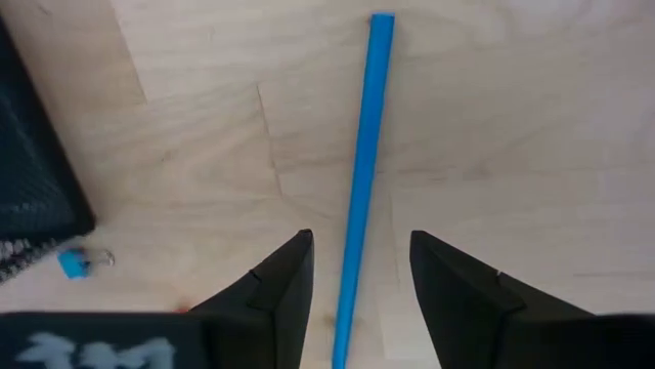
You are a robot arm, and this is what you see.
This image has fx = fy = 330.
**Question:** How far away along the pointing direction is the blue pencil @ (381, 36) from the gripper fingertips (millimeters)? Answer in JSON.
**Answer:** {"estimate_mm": 19}

